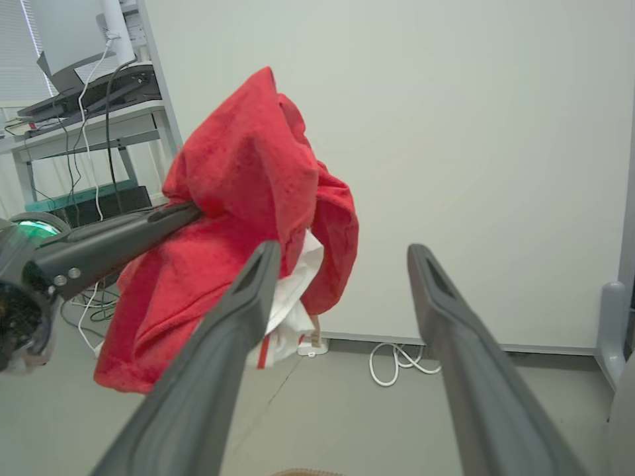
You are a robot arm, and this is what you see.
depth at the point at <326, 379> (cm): 85.9
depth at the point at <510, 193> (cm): 60.7
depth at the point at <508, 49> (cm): 52.5
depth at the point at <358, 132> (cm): 68.3
